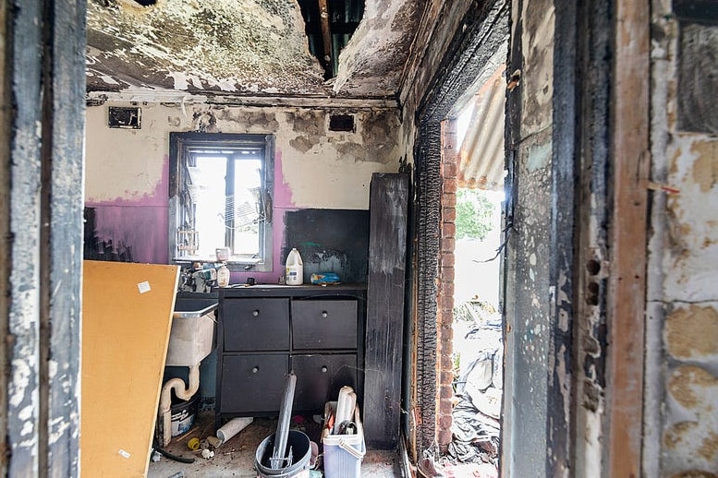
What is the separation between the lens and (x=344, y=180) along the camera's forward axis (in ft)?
8.66

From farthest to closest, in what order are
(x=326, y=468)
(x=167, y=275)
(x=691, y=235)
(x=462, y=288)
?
(x=462, y=288) → (x=167, y=275) → (x=326, y=468) → (x=691, y=235)

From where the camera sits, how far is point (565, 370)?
0.52 m

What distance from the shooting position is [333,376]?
2234mm

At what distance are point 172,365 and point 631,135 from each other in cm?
270

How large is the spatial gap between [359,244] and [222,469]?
177cm

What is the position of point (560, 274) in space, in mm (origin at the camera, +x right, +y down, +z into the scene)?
(346, 61, 535)

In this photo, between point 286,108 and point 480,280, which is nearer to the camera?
point 286,108

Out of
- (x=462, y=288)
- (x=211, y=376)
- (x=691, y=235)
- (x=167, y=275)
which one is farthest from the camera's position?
(x=462, y=288)

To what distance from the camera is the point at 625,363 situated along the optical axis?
0.45 meters

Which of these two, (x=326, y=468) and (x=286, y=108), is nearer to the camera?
(x=326, y=468)

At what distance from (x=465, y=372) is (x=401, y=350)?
0.99 meters

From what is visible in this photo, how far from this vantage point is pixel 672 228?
0.45 meters

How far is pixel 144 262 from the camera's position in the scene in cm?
257

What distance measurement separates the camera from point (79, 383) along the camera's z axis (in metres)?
0.52

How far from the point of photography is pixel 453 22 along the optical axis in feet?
3.94

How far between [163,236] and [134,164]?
0.63m

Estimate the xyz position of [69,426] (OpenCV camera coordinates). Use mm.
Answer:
(-461, 300, 496)

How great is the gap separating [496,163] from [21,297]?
2872mm

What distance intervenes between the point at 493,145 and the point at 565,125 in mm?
2199

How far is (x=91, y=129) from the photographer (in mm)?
2506

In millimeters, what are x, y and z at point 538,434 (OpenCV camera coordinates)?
(360, 393, 625)

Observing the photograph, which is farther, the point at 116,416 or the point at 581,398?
the point at 116,416
